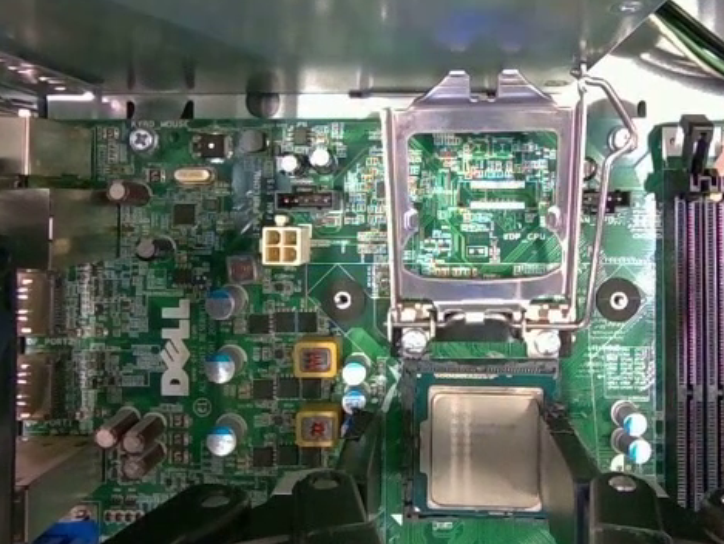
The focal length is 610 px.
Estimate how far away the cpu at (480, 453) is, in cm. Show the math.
True size ≈ 3.3 cm
Edges: (480, 512), (482, 386)
Size in pixels = sqrt((482 - 480)^2 + (512 - 386)^2) = 126 px
Depth = focal length * true size / size in pixels = 610 * 3.3 / 126 = 16.0 cm
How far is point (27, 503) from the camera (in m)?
0.135
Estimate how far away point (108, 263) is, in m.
0.170
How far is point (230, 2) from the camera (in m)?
0.101
